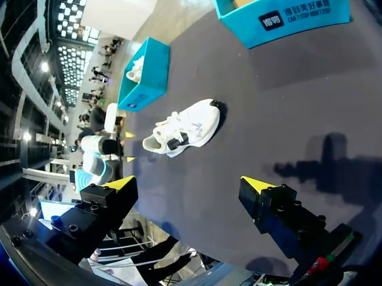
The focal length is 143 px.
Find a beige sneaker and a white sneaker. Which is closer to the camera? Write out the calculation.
Beige sneaker: at (136, 71), depth ≈ 74.9 cm
White sneaker: at (183, 126), depth ≈ 38.6 cm
Depths: 38.6 < 74.9
Answer: white sneaker
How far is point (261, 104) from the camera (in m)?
0.312
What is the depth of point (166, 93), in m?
0.642
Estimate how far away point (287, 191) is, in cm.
7.0
